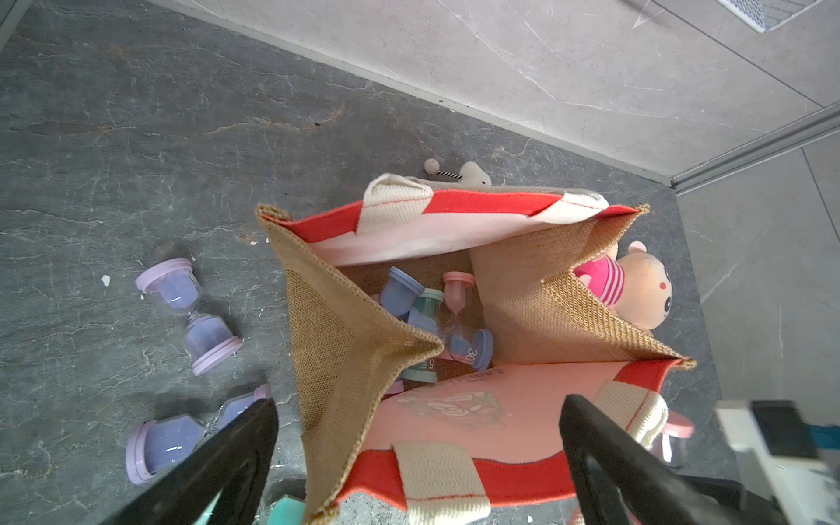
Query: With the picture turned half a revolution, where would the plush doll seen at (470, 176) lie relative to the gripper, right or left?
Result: left
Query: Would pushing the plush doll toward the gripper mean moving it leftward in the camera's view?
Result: yes
